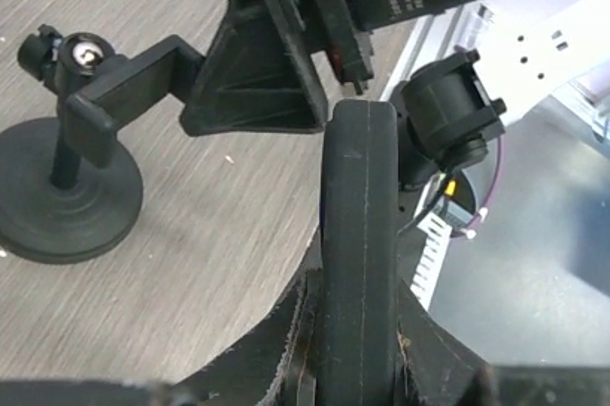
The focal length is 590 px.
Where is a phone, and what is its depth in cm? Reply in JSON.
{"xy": [360, 279], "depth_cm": 9.5}
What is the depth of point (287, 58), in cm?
26.4
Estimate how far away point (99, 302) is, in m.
0.41
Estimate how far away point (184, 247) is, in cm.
45.9
